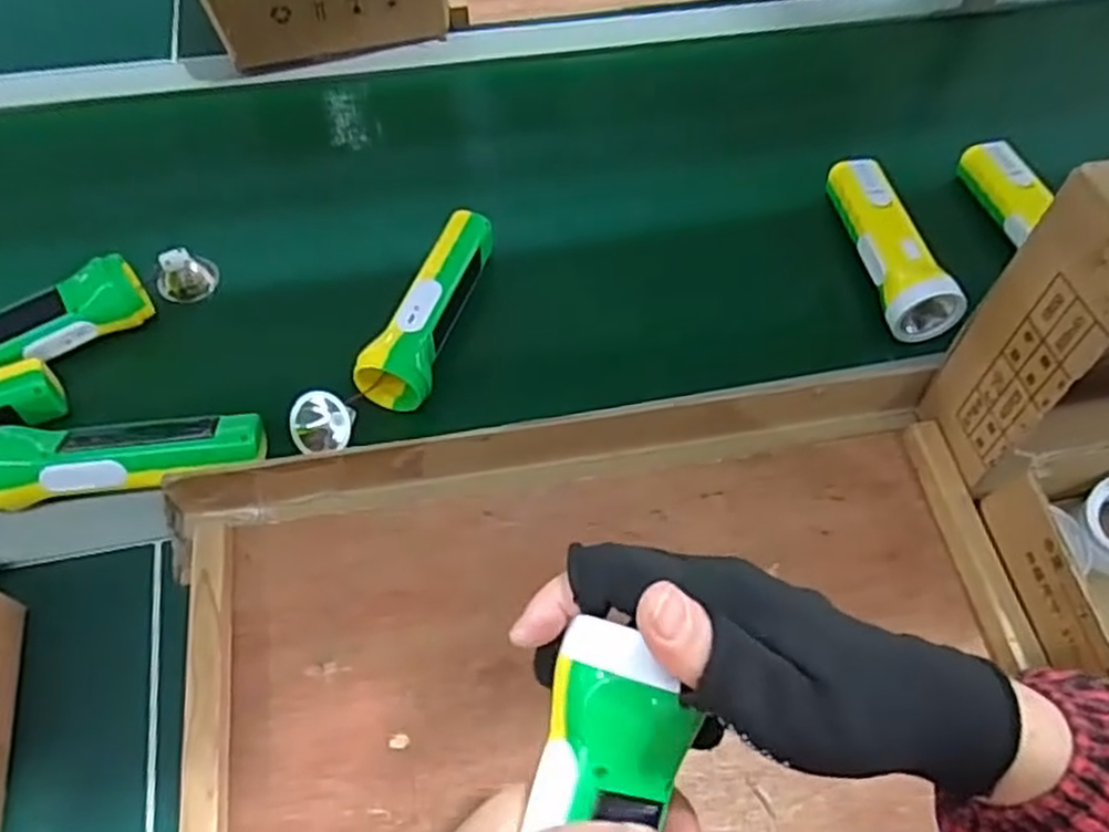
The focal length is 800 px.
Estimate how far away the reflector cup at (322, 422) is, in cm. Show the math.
Opposite edges: (288, 417), (356, 417)
Real size ≈ 4.6 cm
Size in pixels = 356 − 288 = 68 px
Depth = focal length × real size ÷ size in pixels = 800 × 4.6 ÷ 68 = 54.1 cm
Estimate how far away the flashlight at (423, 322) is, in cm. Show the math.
Opposite edges: (490, 223), (372, 403)
Real size ≈ 15.8 cm
Size in pixels = √((490 − 372)² + (403 − 223)²) = 215 px
Depth = focal length × real size ÷ size in pixels = 800 × 15.8 ÷ 215 = 58.8 cm
